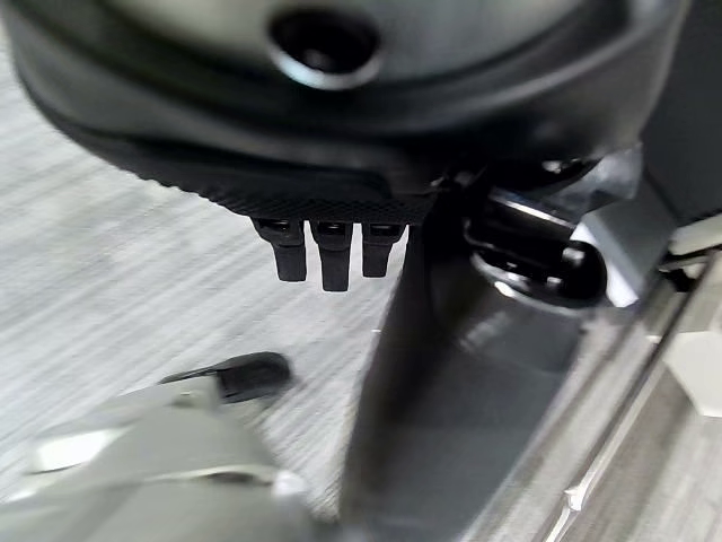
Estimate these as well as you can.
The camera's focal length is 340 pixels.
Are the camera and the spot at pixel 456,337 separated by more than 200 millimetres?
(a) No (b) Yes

(a)

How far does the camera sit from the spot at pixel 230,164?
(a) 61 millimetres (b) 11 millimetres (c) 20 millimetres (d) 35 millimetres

(a)

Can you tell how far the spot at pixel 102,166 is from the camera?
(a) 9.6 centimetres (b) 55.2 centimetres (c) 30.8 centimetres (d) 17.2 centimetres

(b)

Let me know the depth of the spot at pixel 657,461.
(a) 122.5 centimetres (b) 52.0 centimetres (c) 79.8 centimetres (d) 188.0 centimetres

(c)

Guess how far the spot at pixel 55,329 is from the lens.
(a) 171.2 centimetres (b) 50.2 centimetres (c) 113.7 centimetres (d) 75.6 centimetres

(b)

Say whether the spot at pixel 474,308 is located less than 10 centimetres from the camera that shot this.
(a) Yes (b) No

(a)

